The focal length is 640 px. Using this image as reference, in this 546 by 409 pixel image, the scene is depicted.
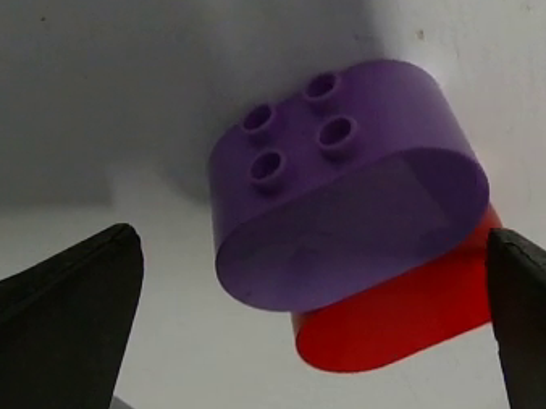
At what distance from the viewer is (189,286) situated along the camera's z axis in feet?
0.642

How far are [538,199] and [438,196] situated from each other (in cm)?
7.3

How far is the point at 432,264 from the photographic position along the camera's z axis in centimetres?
15.0

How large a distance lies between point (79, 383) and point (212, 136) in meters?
0.063

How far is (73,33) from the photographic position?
5.19 inches

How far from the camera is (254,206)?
0.429 feet

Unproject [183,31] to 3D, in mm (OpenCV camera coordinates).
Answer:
(-19, -36, 134)

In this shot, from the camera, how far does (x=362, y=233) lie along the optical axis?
136 millimetres

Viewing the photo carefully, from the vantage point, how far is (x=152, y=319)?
0.205 m

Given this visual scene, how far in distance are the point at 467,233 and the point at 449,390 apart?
5.92 inches

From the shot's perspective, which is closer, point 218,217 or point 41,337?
point 41,337

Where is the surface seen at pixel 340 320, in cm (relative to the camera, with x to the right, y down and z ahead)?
(1.7, 2.9, 16.1)

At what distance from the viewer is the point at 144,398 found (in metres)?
0.239

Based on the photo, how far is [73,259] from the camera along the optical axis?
122mm

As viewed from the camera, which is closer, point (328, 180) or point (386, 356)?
point (328, 180)

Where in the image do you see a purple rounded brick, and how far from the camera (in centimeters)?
(346, 181), 12.4 centimeters

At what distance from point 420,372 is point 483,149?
0.390ft

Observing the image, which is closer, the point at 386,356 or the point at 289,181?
the point at 289,181

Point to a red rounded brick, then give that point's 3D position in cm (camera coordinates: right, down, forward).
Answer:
(394,311), at (3.1, 2.7, 16.1)
